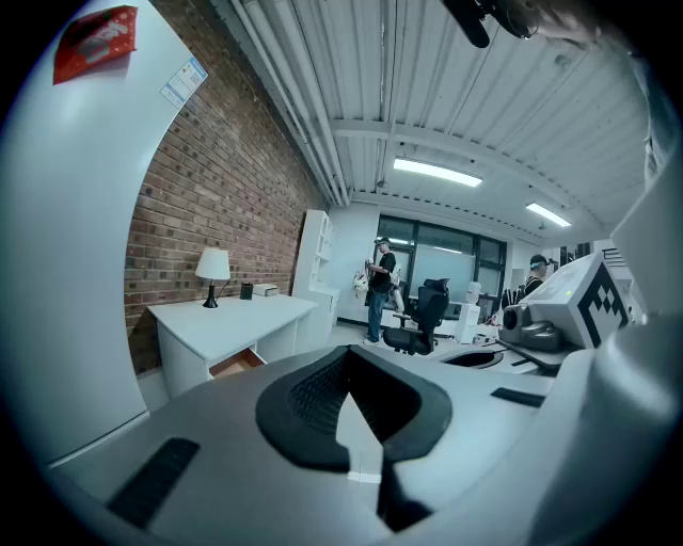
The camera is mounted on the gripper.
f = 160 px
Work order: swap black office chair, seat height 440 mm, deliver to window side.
1. How far is it from the spot at 238,364 over to the desk at 228,319?
0.25 m
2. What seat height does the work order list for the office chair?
440 mm
3. The desk at 228,319 is how far from the camera?
0.75 m
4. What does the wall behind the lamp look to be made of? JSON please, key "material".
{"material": "brick"}
5. Quick one: depth of the spot at 238,364?
0.69 m
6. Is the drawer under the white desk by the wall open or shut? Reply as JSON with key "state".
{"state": "open"}
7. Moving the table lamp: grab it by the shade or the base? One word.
Base
